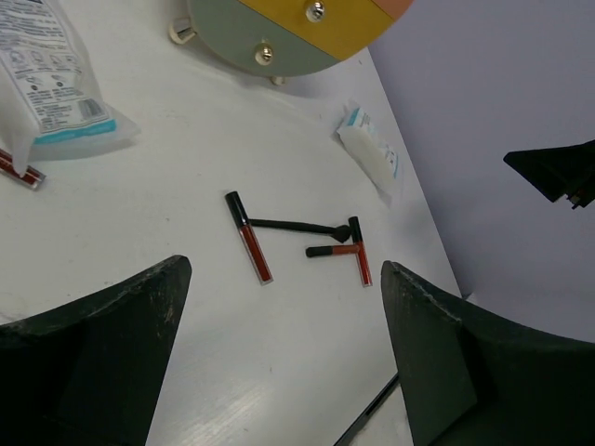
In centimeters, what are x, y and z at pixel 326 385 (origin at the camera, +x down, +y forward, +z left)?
(18.1, 41.5, -3.3)

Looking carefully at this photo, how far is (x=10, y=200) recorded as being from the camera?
0.250 m

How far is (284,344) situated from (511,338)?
13.32 inches

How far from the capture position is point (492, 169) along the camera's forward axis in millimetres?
729

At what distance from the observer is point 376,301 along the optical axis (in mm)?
533

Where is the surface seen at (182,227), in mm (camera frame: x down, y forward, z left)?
(1, 341, 107)

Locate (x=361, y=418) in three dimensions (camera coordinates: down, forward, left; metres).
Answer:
(0.232, 0.438, -0.077)

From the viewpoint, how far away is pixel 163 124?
35.9 cm

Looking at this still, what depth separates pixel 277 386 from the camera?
365 mm

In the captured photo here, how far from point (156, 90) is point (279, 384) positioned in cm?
32.1

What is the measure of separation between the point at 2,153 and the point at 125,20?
0.650 feet

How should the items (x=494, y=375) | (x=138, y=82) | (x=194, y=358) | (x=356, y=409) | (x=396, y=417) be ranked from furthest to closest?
(x=396, y=417)
(x=356, y=409)
(x=138, y=82)
(x=194, y=358)
(x=494, y=375)

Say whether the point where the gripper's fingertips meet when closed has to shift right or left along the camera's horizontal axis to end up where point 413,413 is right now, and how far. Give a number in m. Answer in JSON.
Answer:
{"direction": "right", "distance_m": 0.041}

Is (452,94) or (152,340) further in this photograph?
(452,94)

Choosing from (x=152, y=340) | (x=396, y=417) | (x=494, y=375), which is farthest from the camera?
(x=396, y=417)

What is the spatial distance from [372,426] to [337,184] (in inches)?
12.97

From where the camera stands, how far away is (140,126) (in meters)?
0.340

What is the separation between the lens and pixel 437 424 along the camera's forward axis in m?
0.090

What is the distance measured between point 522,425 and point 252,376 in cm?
31.8

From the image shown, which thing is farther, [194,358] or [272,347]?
[272,347]

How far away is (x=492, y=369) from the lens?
0.212 feet

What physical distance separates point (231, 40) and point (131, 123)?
0.524ft

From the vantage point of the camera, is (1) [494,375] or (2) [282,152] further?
(2) [282,152]

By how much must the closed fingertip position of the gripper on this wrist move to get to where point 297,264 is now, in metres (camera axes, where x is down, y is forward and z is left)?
(0.029, 0.289, -0.006)

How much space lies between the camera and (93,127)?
26.9 cm

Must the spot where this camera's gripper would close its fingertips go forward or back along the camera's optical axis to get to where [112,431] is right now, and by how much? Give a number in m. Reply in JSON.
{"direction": "back", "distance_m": 0.057}

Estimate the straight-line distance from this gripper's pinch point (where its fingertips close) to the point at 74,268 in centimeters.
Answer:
19.6
